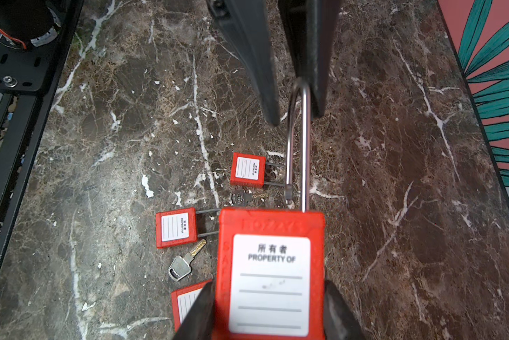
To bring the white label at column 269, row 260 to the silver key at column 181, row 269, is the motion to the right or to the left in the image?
left
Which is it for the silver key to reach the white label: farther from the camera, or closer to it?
closer
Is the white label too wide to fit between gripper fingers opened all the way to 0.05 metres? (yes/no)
no
